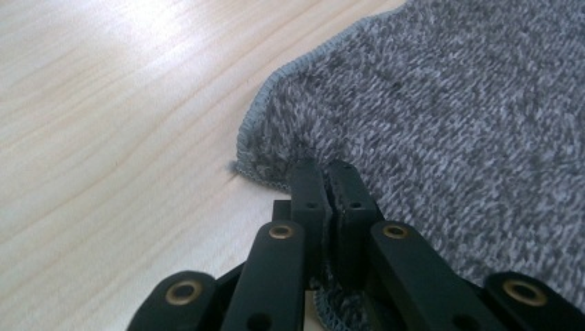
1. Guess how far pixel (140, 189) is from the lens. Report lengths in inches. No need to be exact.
It's 5 inches away.
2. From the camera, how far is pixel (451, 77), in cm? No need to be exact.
14 centimeters or so.
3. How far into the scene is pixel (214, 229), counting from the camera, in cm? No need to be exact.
It's about 11 centimeters away.
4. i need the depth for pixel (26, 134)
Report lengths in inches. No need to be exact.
It's about 5 inches away.
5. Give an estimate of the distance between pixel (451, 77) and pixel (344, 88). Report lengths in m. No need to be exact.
roughly 0.06 meters
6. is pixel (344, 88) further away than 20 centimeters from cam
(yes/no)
no
